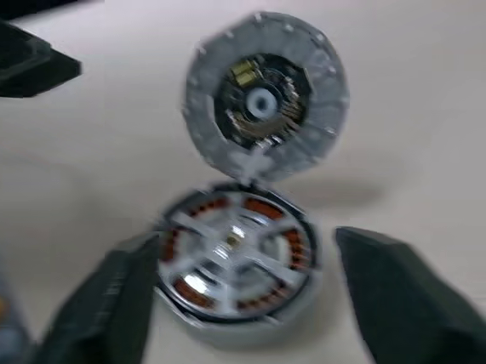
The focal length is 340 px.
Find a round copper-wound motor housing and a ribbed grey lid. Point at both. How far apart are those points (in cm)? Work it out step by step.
Round copper-wound motor housing: at (196, 298), depth: about 17.1 cm
Ribbed grey lid: at (263, 96), depth: about 18.7 cm
Difference in the image plane: about 11.4 cm
Depth difference = 18.7 - 17.1 = 1.6 cm
Distance = sqrt(difference in the image plane^2 + depth difference^2) = sqrt(11.4^2 + 1.6^2) = 11.5 cm
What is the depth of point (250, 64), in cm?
18.3
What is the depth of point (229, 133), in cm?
19.6
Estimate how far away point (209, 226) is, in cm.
19.4
